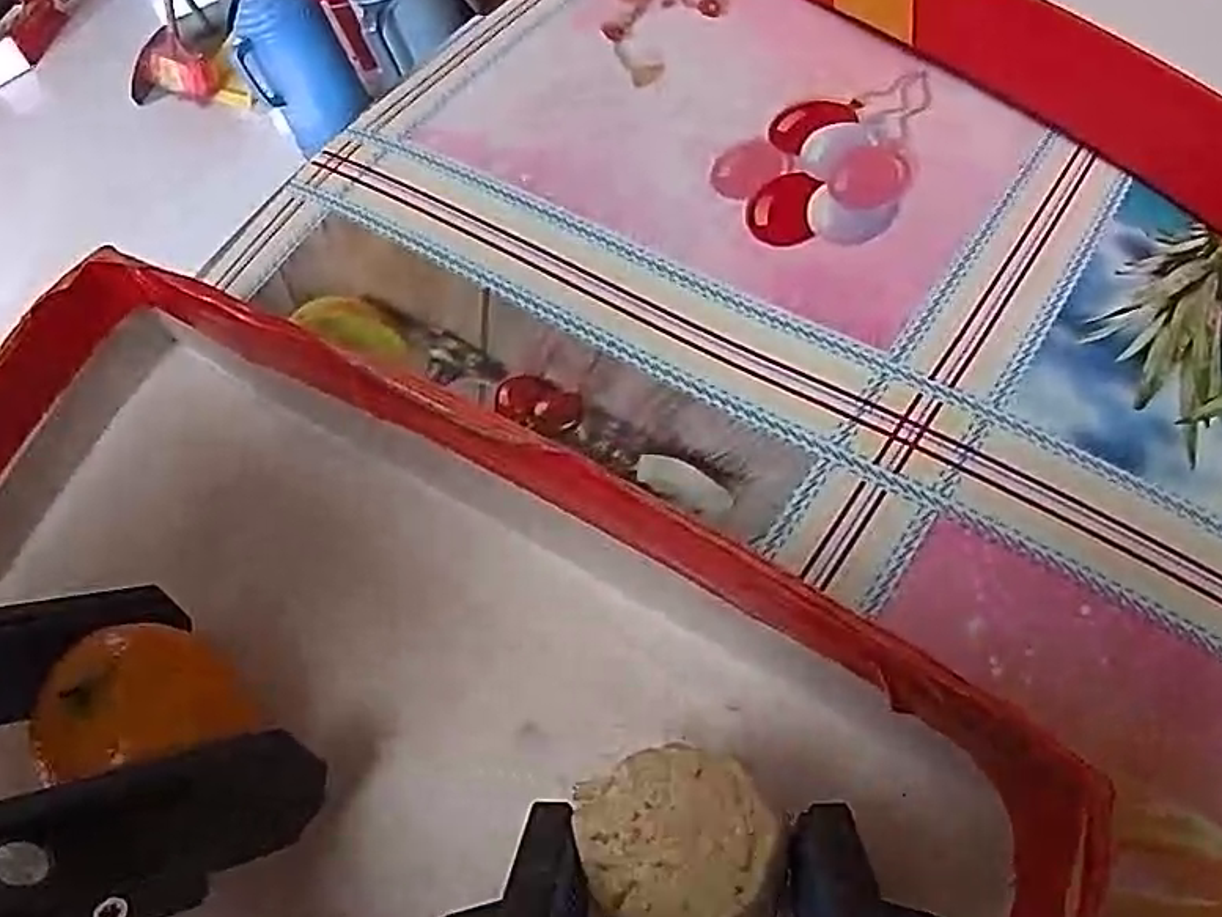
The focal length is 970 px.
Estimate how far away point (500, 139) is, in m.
0.199
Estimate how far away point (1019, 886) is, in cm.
11.3
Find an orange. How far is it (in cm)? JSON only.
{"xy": [134, 691], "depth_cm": 12.1}
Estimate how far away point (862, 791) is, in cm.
13.0
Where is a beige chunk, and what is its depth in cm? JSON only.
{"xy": [675, 832], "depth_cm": 10.8}
